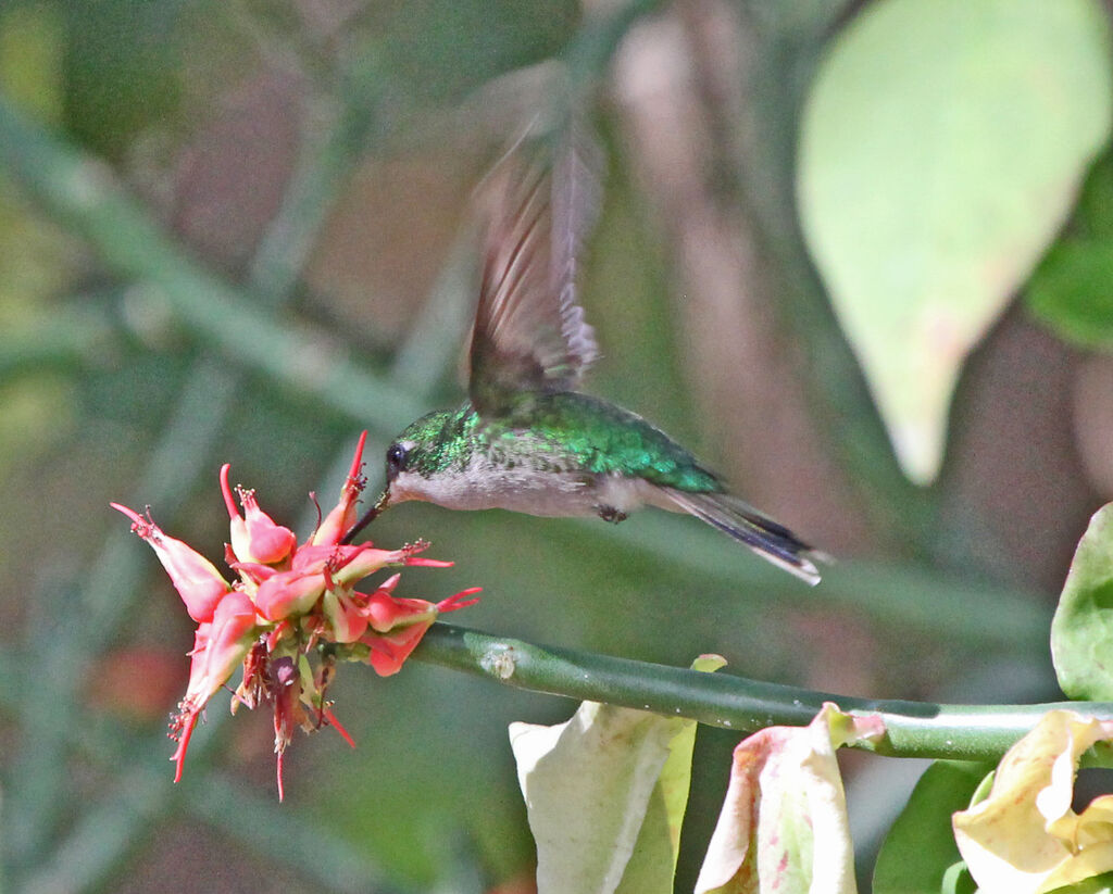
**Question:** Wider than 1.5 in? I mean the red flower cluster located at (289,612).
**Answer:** yes

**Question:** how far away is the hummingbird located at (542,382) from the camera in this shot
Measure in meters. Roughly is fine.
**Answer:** Estimated at 0.48 m.

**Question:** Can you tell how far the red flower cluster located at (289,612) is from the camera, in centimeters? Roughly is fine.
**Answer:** 36 cm, roughly.

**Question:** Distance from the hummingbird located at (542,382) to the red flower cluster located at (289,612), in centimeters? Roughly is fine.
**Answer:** That's roughly 13 cm.

